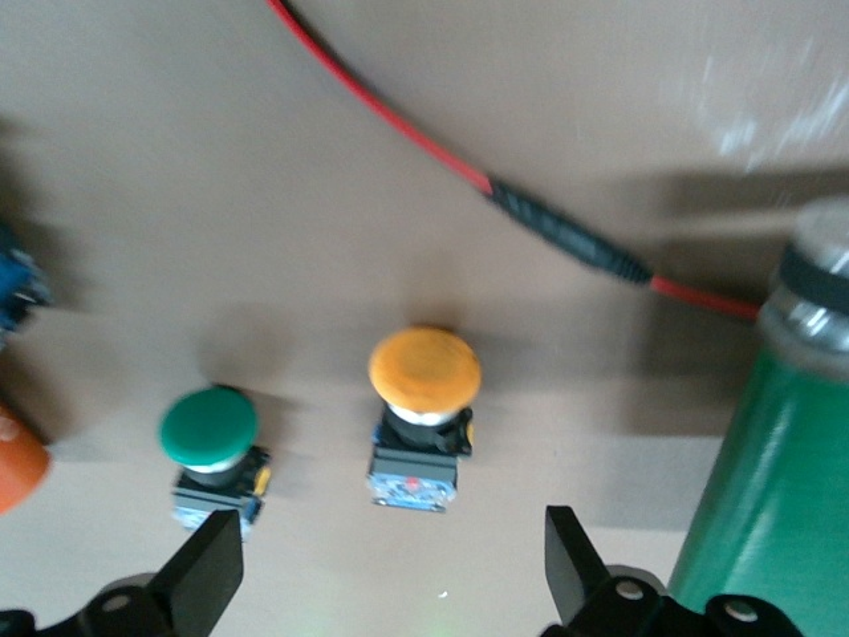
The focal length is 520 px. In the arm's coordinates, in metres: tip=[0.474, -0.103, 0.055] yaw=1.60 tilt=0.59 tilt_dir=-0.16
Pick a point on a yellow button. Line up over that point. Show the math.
Yellow button: pixel (422, 370)
Going straight down, the gripper lands at: (411, 435)
Gap right in the picture: about 0.004 m
Gap up in the picture: about 0.026 m
Picture right, in the arm's axes = (cos(yaw), sin(yaw)) = (cos(1.60), sin(1.60)) = (-0.029, 1.000)
Picture up, in the arm's axes = (-sin(yaw), cos(yaw)) = (-1.000, -0.029)
Move = gap right * picture right + gap up * picture up = 0.004 * (-0.029, 1.000) + 0.026 * (-1.000, -0.029) = (-0.026, 0.003) m
New position = tip + move = (0.474, -0.103) + (-0.026, 0.003) = (0.448, -0.100) m
Length of the move = sqrt((-0.026)^2 + 0.003^2) = 0.026 m
Lined up before moving (within 0.02 m)? 0.026 >= 0.02, so no
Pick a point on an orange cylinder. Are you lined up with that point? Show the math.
Orange cylinder: pixel (24, 458)
Going straight down, the gripper lands at: (411, 435)
Gap right in the picture: about -0.191 m
Gap up in the picture: about -0.048 m
Picture right, in the arm's axes = (cos(yaw), sin(yaw)) = (cos(1.60), sin(1.60)) = (-0.029, 1.000)
Picture up, in the arm's axes = (-sin(yaw), cos(yaw)) = (-1.000, -0.029)
Move = gap right * picture right + gap up * picture up = -0.191 * (-0.029, 1.000) + (-0.048) * (-1.000, -0.029) = (0.054, -0.190) m
New position = tip + move = (0.474, -0.103) + (0.054, -0.190) = (0.528, -0.293) m
Length of the move = sqrt(0.054^2 + (-0.190)^2) = 0.198 m
Lined up (within 0.02 m)? 0.198 >= 0.02, so no
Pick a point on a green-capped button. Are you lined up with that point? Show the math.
Green-capped button: pixel (210, 425)
Going straight down, the gripper lands at: (411, 435)
Gap right in the picture: about -0.086 m
Gap up in the picture: about -0.014 m
Picture right, in the arm's axes = (cos(yaw), sin(yaw)) = (cos(1.60), sin(1.60)) = (-0.029, 1.000)
Picture up, in the arm's axes = (-sin(yaw), cos(yaw)) = (-1.000, -0.029)
Move = gap right * picture right + gap up * picture up = -0.086 * (-0.029, 1.000) + (-0.014) * (-1.000, -0.029) = (0.016, -0.086) m
New position = tip + move = (0.474, -0.103) + (0.016, -0.086) = (0.490, -0.189) m
Length of the move = sqrt(0.016^2 + (-0.086)^2) = 0.087 m
Lined up (within 0.02 m)? 0.087 >= 0.02, so no
